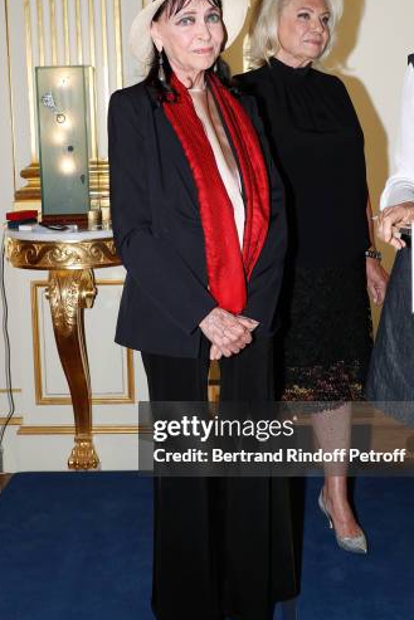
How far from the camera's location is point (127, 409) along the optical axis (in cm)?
348

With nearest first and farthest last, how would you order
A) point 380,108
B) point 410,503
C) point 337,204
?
point 337,204
point 410,503
point 380,108

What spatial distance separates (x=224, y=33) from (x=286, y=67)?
0.59 m

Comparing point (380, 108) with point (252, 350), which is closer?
point (252, 350)

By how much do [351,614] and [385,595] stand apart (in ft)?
0.49

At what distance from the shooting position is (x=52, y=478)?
3415mm

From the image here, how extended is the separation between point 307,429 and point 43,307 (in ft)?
3.83

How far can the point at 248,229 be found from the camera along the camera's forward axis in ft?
6.51

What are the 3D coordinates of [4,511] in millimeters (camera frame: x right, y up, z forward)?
(-714, -710, 3101)

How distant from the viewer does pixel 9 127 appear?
11.0ft

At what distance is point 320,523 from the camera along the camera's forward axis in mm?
2902

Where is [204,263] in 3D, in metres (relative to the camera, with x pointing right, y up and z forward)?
(-0.01, 0.10, 1.96)

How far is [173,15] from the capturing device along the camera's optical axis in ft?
6.38

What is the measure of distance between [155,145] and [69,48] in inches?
60.6

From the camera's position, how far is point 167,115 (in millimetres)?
1943

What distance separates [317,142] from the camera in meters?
2.51

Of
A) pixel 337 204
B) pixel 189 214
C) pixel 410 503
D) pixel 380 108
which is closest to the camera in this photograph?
pixel 189 214

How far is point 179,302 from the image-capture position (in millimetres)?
1920

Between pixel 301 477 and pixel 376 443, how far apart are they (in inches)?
20.5

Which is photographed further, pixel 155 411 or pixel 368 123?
pixel 368 123

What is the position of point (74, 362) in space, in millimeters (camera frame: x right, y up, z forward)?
(-480, -192, 3196)

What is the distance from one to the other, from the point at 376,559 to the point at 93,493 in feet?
3.59

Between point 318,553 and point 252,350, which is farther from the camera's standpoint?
point 318,553
